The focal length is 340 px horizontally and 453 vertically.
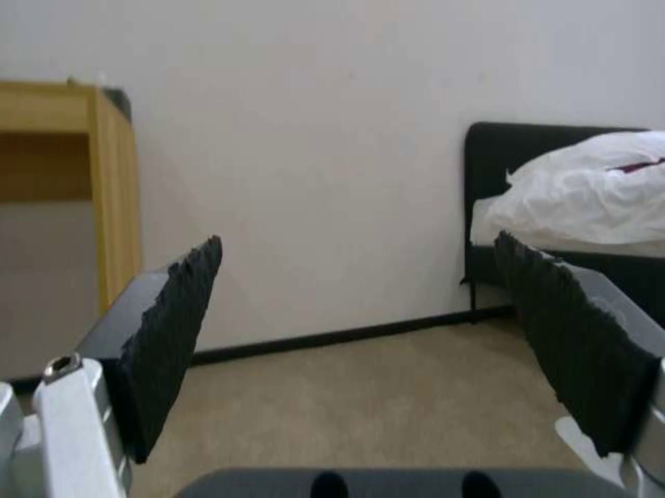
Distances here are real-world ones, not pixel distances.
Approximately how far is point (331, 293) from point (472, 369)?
69.3 centimetres

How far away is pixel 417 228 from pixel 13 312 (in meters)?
1.79

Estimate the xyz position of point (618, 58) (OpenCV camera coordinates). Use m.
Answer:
(1.752, -0.891, 2.069)

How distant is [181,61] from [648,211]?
5.756ft

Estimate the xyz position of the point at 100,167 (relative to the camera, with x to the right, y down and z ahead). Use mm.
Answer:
(-695, -181, 974)

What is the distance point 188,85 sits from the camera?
145.0cm

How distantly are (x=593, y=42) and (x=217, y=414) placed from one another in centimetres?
254.2

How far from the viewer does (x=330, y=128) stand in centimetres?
164.9

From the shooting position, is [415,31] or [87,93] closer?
[87,93]

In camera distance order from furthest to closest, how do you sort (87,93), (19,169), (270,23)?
(270,23), (19,169), (87,93)

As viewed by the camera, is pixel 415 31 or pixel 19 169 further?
pixel 415 31

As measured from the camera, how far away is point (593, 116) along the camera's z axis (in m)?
2.05

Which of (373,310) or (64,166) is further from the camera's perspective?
(373,310)

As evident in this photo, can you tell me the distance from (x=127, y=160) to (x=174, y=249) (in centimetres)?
34.8

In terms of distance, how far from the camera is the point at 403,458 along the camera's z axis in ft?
2.81

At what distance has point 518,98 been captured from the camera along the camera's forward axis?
6.278ft

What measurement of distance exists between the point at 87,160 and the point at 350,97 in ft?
3.74

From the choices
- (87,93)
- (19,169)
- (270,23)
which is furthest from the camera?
(270,23)

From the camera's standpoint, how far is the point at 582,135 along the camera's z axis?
198.0 cm

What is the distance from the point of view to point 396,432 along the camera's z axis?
961mm

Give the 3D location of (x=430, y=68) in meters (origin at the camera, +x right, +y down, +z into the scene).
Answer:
(0.503, -0.719, 1.765)

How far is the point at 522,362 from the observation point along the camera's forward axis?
136.0 cm

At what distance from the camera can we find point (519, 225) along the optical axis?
1.46 metres
